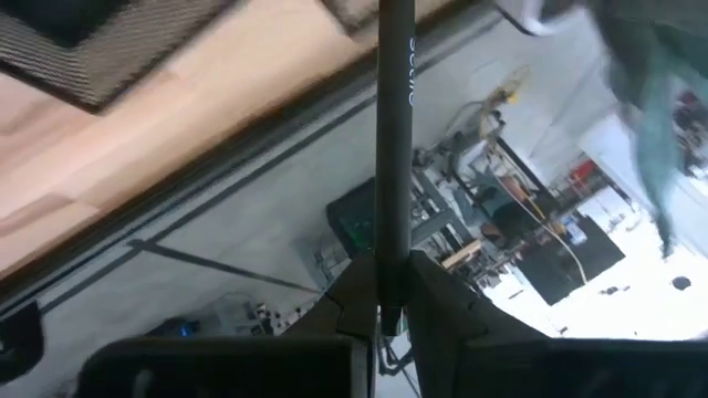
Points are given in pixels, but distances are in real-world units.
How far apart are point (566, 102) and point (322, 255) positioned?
2945mm

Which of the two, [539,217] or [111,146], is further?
[539,217]

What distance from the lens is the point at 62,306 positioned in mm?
1940

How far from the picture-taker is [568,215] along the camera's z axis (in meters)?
2.773

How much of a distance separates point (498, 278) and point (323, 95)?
2.862m

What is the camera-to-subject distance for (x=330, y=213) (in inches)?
108.30

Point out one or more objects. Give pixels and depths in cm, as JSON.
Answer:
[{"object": "black pen", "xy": [393, 133], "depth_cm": 9.5}]

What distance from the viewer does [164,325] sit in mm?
2966

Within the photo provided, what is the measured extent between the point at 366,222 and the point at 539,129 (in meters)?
2.511

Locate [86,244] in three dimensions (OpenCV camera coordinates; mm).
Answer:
(-211, 35, 279)

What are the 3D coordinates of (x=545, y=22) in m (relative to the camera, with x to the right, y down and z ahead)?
(0.133, -0.124, 0.247)

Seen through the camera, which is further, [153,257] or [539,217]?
[539,217]

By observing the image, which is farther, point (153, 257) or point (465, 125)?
point (465, 125)

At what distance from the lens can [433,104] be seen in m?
2.338

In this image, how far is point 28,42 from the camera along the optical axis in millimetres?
146

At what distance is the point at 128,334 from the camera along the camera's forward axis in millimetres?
2730

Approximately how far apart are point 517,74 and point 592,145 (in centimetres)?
188.3

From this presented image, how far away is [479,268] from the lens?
9.353 ft
